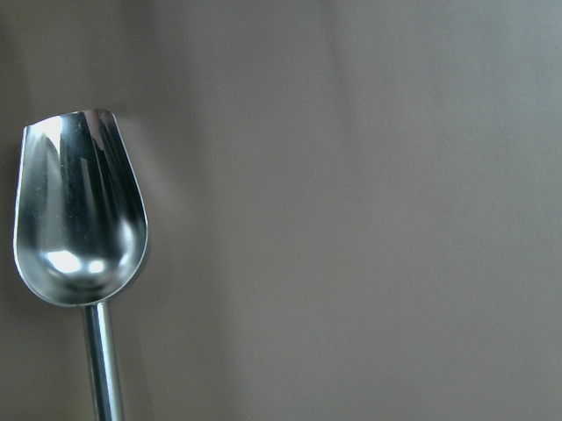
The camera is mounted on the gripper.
[request] Can you tell how far the spot at 3,367 is from the camera?
(A) 48.5 centimeters
(B) 33.4 centimeters
(C) 102.4 centimeters
(D) 70.5 centimeters
[reply] (B)
[request] Judging from the image, how far is the spot at 150,134 from the spot at 3,367?
(A) 22.9 centimeters
(B) 5.8 centimeters
(C) 11.5 centimeters
(D) 45.5 centimeters
[reply] (A)
[request] Depth estimate for the spot at 212,39, please.
(A) 31.8 centimeters
(B) 15.4 centimeters
(C) 65.6 centimeters
[reply] (A)
[request] Distance from the spot at 480,279 to the spot at 212,39?
(A) 28.9 centimeters
(B) 14.0 centimeters
[reply] (A)
[request] please estimate depth for the spot at 401,146
(A) 19.9 centimeters
(B) 12.2 centimeters
(C) 52.9 centimeters
(D) 32.4 centimeters
[reply] (D)
[request] Can you tell if the spot at 480,279 is more than 19 centimeters away from the camera?
(A) Yes
(B) No
[reply] (A)
